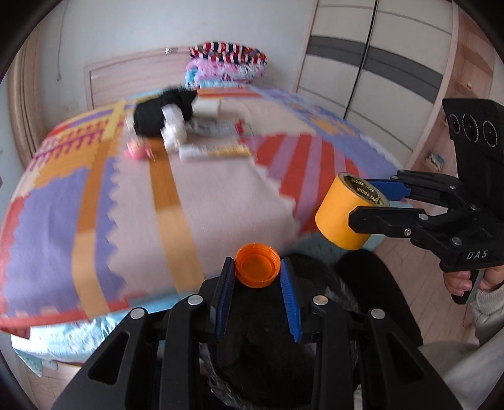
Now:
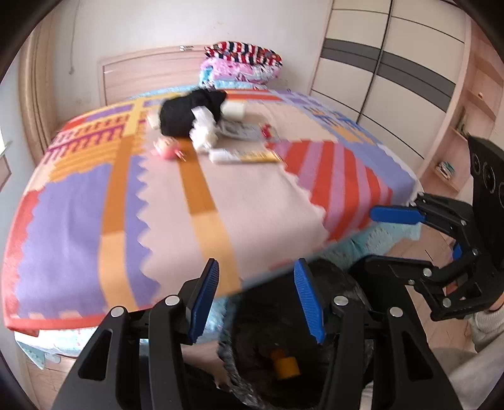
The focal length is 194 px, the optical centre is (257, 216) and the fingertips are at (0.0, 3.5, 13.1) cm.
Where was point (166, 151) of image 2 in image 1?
[137, 151]
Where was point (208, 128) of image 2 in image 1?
[177, 126]
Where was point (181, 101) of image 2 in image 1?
[152, 102]
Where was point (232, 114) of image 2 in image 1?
[205, 112]
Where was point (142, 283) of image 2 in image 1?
[109, 278]
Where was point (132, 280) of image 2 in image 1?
[100, 276]
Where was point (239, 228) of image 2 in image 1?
[202, 222]
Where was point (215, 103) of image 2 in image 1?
[185, 102]
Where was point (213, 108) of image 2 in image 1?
[184, 107]
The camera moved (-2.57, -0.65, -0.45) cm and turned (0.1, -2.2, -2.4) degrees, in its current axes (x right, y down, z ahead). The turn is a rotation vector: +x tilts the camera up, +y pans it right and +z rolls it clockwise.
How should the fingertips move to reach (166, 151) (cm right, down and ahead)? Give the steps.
Same point in image 1: (137, 151)
Lens distortion: too large to triangulate
Depth ≈ 19.6 cm
Right of the camera ≈ -10.4 cm
Down from the camera ≈ -7.4 cm
Offset = (right, down, depth) − fingertips = (-10.4, -7.4, 19.6) − (0.0, 3.5, 13.1) = (-10.4, -10.9, 6.5) cm
Between the fingers? no
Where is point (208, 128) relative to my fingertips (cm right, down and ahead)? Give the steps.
Same point in image 1: (177, 126)
Lens distortion: too large to triangulate
Depth ≈ 21.1 cm
Right of the camera ≈ -5.9 cm
Down from the camera ≈ -10.6 cm
Offset = (right, down, depth) − fingertips = (-5.9, -10.6, 21.1) − (0.0, 3.5, 13.1) = (-5.9, -14.1, 8.0) cm
Between the fingers? no
